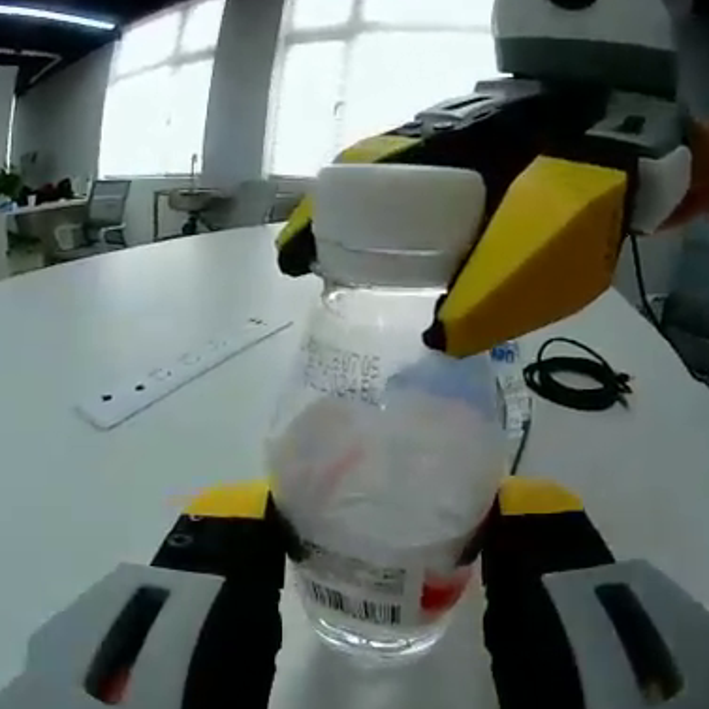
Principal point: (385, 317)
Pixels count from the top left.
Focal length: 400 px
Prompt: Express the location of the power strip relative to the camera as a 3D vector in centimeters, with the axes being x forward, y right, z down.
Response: (34.3, -19.0, 6.3)

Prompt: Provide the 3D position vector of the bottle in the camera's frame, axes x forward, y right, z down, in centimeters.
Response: (7.1, 0.0, 2.9)

